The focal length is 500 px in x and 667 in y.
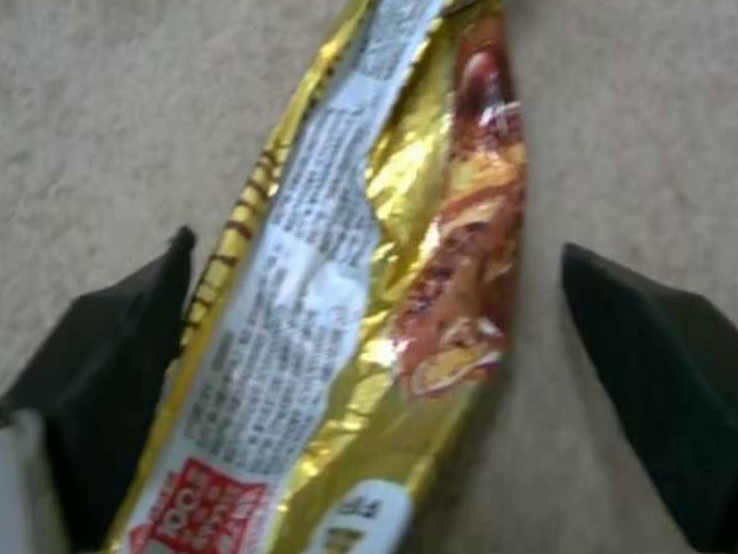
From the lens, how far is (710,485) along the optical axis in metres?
0.084

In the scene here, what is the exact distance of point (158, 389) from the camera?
0.104m

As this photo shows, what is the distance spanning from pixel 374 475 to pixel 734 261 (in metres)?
0.095

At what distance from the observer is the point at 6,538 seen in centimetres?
5.9

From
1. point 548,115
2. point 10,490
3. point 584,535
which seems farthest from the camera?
point 548,115

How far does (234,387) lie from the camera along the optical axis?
0.367ft

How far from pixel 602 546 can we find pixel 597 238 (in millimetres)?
53

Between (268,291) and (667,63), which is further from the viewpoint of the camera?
(667,63)

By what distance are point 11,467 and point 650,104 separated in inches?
5.91

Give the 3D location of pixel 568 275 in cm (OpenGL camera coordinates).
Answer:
(4.7, 0.0, -12.2)

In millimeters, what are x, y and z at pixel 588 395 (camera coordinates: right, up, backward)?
(50, -20, -120)

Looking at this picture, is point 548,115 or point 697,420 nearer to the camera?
point 697,420

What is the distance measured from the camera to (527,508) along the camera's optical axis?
114 millimetres

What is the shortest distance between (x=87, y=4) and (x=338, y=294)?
0.108 m

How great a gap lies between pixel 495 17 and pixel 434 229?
0.048m

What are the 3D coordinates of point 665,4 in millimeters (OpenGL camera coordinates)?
(83, 58, -147)

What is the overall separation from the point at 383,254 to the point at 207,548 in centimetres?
6.0

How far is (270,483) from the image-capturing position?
10.6 cm

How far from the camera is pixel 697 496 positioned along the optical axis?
0.285ft

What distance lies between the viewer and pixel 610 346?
110mm

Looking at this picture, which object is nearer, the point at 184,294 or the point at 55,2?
the point at 184,294

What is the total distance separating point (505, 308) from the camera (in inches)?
4.45

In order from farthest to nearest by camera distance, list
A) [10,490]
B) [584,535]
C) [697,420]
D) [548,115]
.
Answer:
[548,115] > [584,535] > [697,420] > [10,490]
